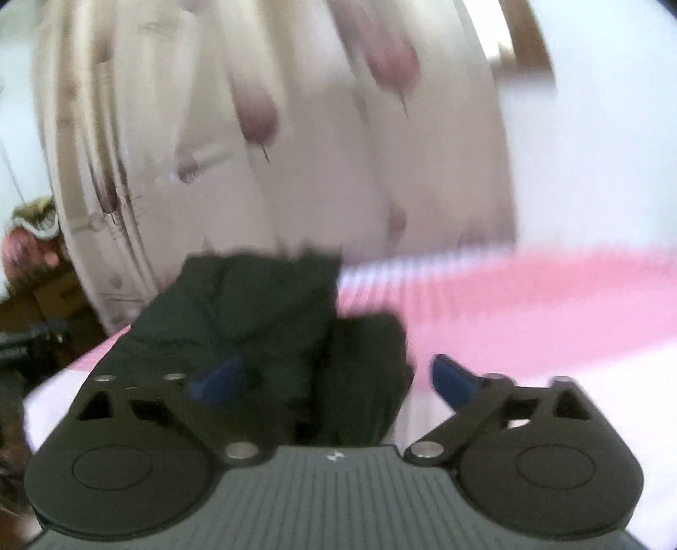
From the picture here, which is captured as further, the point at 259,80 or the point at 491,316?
the point at 259,80

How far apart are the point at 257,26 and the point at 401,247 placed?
0.503 m

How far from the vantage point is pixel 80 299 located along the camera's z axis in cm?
83.5

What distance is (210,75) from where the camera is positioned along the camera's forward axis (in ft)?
1.719

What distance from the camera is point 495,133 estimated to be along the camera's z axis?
426 mm

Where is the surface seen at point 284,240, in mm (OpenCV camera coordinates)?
(-112, -92, 618)

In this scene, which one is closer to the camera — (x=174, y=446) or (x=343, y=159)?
(x=174, y=446)

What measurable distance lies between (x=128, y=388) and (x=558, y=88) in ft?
2.078

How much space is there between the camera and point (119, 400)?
0.064 m

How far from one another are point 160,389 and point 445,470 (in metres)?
0.075

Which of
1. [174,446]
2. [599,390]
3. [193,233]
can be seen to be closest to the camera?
[174,446]

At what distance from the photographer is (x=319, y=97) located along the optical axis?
475 mm

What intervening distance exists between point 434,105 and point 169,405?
51.0cm

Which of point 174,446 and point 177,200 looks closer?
point 174,446

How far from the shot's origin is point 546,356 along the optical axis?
0.272m

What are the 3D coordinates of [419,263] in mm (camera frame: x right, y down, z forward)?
(145, -42, 565)

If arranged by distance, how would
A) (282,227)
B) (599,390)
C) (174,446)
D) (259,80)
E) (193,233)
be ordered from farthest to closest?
(193,233) > (282,227) > (259,80) > (599,390) > (174,446)

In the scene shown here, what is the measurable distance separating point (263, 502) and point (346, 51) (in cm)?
57.0

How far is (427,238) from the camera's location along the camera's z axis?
54.0 cm

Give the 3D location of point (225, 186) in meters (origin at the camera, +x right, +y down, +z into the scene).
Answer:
(-0.257, -0.222, 0.648)

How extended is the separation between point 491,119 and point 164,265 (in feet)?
2.700

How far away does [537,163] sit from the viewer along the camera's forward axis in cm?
43.2

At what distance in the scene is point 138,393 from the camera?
0.232 ft
